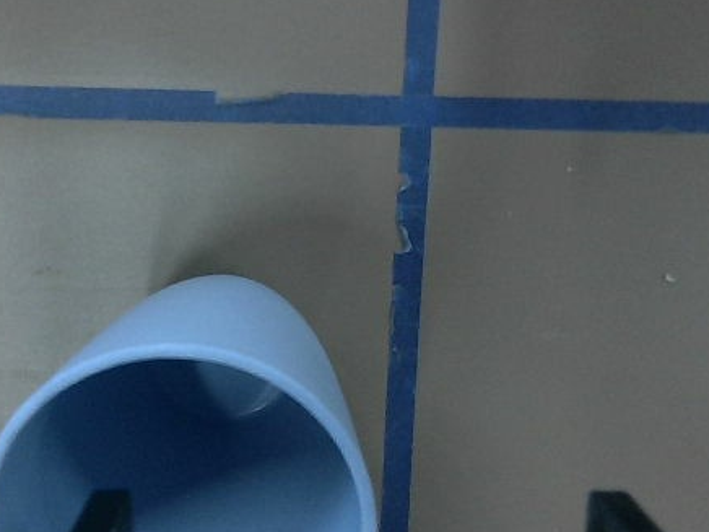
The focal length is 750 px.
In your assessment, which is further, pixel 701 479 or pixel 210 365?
pixel 701 479

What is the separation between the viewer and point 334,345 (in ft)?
0.831

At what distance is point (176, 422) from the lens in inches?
9.61

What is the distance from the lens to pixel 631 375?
0.265 meters

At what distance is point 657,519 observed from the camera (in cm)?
27.9

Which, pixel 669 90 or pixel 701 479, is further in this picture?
pixel 701 479

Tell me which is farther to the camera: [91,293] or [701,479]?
[701,479]

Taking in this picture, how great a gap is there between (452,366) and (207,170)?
0.105 metres

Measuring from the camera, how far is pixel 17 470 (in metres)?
0.157

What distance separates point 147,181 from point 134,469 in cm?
8.8

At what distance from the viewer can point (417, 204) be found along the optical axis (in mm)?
246

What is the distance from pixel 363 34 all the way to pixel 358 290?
0.082 metres

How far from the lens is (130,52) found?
0.745 ft

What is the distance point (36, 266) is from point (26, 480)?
94 mm

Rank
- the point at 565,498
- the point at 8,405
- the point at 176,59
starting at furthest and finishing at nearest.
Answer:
the point at 565,498 → the point at 8,405 → the point at 176,59

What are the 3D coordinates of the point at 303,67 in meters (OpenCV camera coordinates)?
(-0.016, -0.062, 0.233)

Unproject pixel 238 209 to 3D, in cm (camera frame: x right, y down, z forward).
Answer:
(-3.8, -1.8, 24.1)

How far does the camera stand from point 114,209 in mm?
238

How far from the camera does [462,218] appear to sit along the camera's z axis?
248mm

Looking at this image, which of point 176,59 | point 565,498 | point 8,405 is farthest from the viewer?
point 565,498

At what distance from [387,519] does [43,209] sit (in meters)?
0.159

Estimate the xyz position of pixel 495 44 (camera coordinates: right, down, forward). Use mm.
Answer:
(43, -69, 236)
